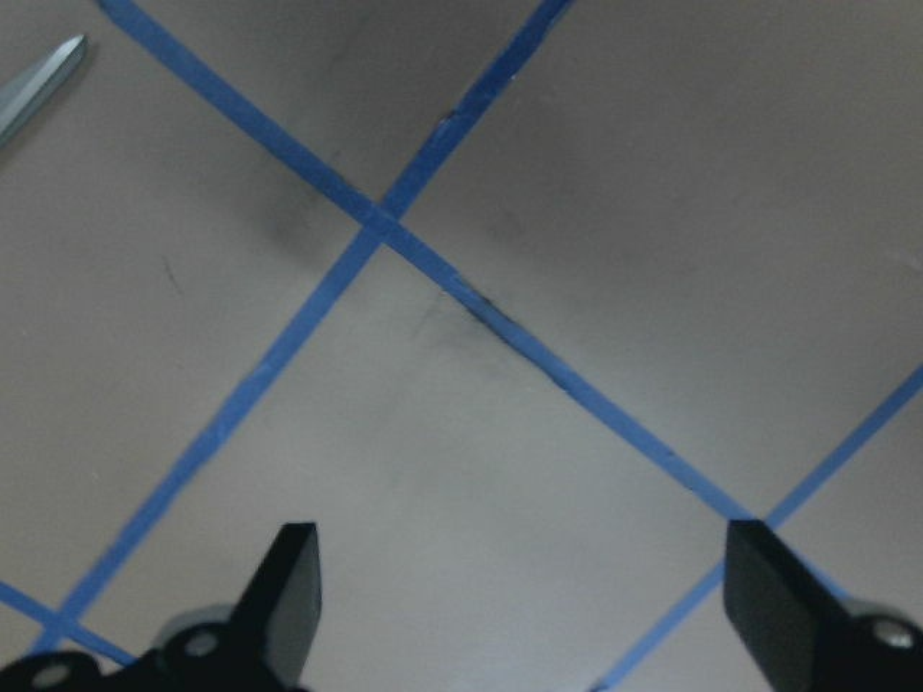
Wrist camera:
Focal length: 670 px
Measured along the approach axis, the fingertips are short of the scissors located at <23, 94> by 9.0 cm.
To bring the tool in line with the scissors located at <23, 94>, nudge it left.
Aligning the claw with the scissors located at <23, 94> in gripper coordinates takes 16.9 cm to the left and 13.9 cm up.
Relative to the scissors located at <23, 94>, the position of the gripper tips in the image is lower.
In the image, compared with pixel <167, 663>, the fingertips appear higher.
